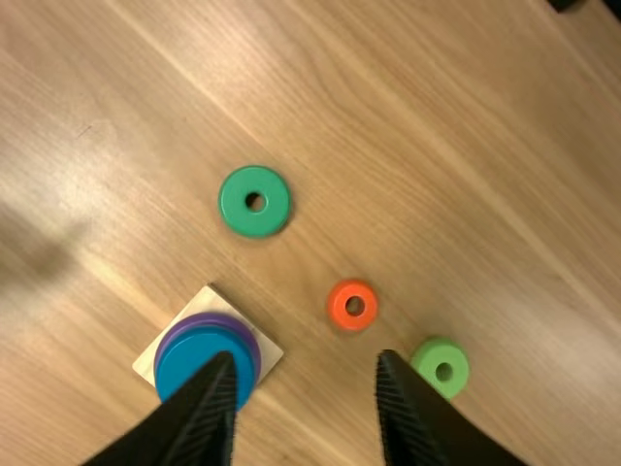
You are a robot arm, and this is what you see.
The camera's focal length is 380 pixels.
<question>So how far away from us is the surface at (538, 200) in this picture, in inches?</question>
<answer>The depth is 14.3 in.</answer>
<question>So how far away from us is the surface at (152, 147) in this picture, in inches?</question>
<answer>The depth is 11.9 in.</answer>
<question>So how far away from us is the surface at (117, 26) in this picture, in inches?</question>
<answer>The depth is 11.7 in.</answer>
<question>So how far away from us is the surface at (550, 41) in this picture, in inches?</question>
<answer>The depth is 14.3 in.</answer>
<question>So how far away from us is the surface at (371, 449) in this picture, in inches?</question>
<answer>The depth is 2.0 in.</answer>
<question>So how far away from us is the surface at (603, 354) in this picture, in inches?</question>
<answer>The depth is 14.9 in.</answer>
